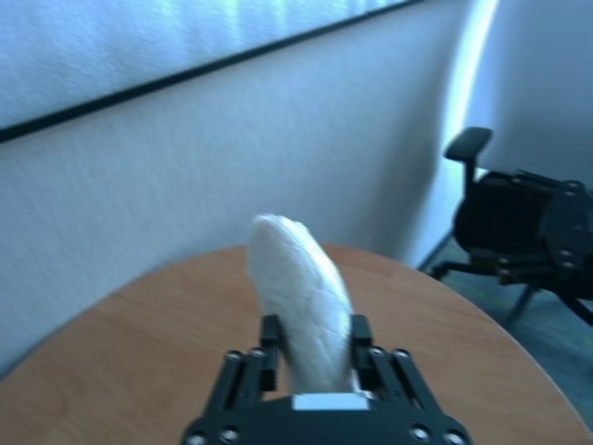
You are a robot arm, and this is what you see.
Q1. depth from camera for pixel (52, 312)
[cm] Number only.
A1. 45.6

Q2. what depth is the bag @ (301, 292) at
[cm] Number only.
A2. 16.6

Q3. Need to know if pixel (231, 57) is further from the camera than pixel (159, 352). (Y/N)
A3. Y

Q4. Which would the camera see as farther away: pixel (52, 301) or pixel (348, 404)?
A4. pixel (52, 301)

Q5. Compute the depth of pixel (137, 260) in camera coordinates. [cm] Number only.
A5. 52.2

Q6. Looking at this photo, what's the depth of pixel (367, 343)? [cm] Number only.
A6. 15.5

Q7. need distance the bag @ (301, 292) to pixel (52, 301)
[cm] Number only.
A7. 42.3

